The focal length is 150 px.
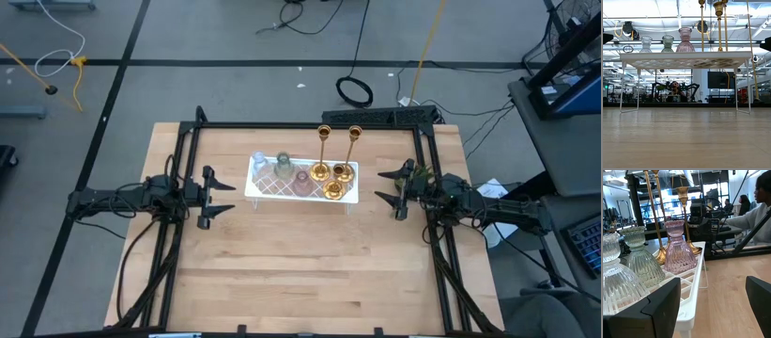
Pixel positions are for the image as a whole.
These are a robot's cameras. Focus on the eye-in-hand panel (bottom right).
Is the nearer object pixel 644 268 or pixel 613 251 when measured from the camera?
pixel 613 251

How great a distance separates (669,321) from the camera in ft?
0.263

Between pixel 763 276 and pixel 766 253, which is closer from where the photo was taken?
pixel 763 276

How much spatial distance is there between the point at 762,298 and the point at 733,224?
1.194 meters

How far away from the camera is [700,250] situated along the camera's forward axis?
38.4 centimetres

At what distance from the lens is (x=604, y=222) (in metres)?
4.620

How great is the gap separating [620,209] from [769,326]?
575.4 centimetres

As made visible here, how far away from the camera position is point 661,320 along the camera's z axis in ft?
0.225

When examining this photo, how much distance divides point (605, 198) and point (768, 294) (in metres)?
6.019

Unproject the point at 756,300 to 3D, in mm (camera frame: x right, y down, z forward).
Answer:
(41, 28, 86)

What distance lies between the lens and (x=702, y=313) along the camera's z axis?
377 millimetres

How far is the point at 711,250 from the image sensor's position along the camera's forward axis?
0.765 m

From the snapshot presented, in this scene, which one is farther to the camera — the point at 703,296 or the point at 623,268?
the point at 703,296

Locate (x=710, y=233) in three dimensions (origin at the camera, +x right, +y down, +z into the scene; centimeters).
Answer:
(8.6, -7.6, 55.3)

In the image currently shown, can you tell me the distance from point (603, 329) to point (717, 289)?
0.468 metres

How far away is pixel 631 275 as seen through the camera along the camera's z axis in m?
0.194

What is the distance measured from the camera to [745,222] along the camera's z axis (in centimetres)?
112.4
